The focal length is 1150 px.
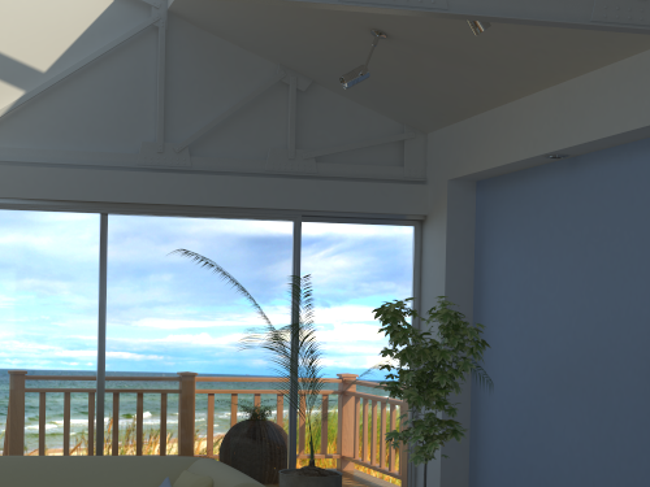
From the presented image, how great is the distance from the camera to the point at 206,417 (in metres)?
7.44

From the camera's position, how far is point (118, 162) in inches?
289

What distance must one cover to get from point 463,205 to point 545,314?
3.87 ft

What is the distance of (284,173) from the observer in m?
7.68

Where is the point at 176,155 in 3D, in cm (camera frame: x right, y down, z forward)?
(-96, -57, 745)

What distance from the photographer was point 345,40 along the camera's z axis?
689 cm

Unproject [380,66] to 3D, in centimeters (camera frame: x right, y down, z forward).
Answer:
(32, -105, 709)

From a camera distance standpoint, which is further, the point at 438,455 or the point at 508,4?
the point at 438,455

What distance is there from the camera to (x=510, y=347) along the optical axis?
7.15 meters

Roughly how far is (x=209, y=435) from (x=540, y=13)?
4.34m

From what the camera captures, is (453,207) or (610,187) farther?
(453,207)

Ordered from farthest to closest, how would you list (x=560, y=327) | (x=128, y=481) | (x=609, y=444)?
(x=560, y=327) > (x=609, y=444) > (x=128, y=481)

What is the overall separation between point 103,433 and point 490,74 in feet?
10.5

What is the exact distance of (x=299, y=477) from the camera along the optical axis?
6634mm

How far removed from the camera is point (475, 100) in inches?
278

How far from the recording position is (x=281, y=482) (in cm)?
673

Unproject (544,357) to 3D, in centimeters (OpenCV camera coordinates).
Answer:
(125, 66, 675)

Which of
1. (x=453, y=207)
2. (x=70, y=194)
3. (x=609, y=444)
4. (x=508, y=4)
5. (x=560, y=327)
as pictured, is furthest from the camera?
(x=453, y=207)

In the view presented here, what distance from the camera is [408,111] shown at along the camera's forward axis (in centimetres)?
768

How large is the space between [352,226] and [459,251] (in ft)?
2.42

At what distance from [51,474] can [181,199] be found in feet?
9.61

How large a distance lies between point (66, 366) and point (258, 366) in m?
1.26

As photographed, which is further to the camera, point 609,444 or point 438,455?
point 438,455
